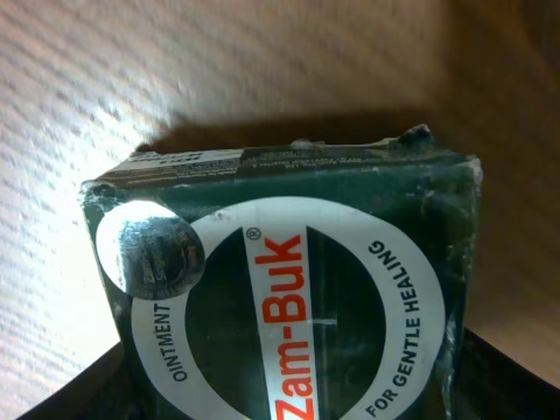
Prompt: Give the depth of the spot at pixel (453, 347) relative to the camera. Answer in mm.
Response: ~68mm.

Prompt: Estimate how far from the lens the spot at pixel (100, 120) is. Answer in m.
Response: ~0.077m.

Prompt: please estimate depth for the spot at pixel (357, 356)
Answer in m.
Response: ~0.068m.

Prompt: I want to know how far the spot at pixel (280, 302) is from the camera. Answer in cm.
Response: ~6.5cm.

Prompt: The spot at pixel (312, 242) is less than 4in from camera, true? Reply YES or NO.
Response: YES.

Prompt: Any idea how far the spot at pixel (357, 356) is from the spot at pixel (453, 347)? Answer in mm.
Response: ~17mm.

